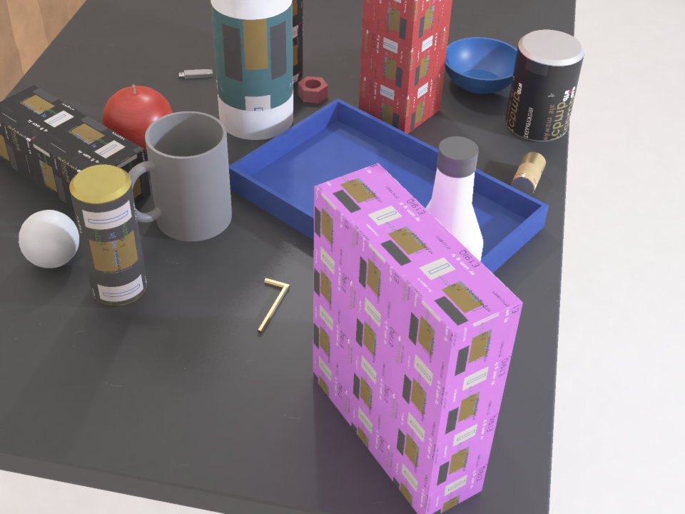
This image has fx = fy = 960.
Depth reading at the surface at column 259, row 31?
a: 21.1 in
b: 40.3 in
b

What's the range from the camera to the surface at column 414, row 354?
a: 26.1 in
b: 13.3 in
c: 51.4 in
a

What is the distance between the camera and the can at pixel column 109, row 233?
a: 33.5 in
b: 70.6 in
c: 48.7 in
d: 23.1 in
a

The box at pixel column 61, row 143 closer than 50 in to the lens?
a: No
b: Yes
b

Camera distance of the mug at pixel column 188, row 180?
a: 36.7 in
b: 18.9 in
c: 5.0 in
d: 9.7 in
a

